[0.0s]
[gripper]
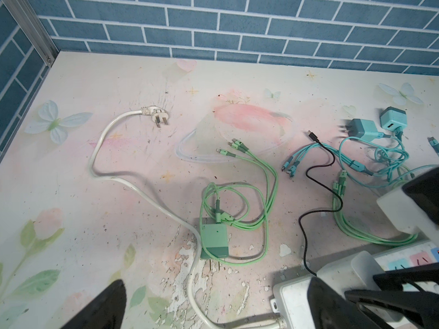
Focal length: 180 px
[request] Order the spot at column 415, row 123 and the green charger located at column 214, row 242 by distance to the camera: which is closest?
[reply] The green charger located at column 214, row 242
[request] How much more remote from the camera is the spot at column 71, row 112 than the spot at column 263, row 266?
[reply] ~11.0 cm
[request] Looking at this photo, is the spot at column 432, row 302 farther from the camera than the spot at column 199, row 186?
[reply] Nope
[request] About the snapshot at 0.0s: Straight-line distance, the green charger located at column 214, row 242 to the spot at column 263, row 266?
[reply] ~8.7 cm
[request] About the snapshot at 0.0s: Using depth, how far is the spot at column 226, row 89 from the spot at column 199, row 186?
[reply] ~25.3 cm
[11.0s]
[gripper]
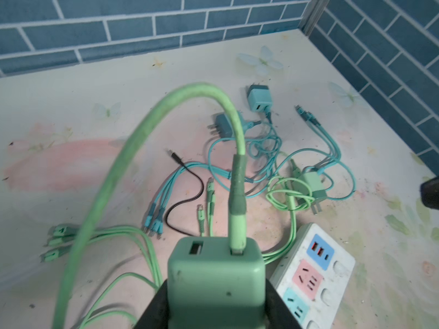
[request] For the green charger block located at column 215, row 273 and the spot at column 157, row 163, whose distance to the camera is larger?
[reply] The spot at column 157, row 163
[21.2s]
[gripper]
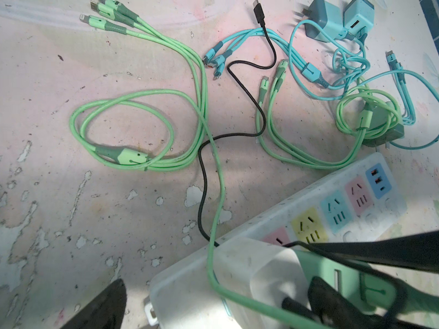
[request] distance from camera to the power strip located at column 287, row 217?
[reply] ~16.5 cm
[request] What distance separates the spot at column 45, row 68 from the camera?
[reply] ~15.9 cm
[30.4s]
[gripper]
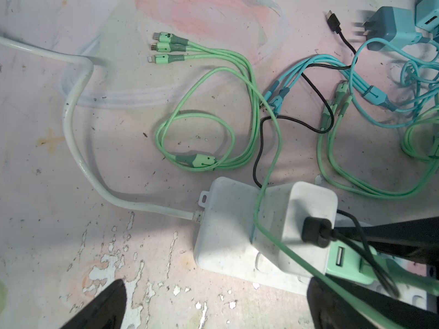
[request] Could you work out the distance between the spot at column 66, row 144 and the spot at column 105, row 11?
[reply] ~14.5 cm
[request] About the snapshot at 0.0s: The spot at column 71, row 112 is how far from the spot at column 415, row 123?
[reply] ~79.8 cm
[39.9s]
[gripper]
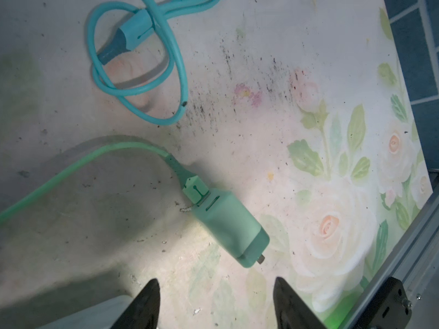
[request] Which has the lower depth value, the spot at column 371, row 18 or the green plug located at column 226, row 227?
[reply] The green plug located at column 226, row 227
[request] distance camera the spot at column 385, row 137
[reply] ~24.4 cm
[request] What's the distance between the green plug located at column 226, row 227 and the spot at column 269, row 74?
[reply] ~13.4 cm
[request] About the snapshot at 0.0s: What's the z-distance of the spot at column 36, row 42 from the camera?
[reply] ~46.6 cm
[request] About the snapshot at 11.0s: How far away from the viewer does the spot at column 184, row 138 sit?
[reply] ~32.5 cm
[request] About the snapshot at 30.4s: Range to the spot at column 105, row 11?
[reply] ~21.5 cm
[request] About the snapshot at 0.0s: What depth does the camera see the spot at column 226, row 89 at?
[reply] ~46.8 cm
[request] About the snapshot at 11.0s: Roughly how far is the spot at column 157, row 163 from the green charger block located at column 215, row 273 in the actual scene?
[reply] ~25.0 cm
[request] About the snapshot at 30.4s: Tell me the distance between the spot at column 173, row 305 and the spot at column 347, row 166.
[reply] ~24.5 cm
